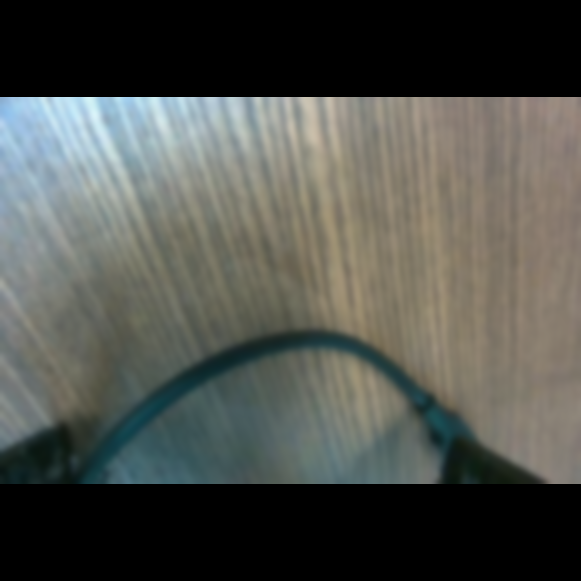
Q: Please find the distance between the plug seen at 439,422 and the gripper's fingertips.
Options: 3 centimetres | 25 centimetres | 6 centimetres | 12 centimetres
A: 6 centimetres
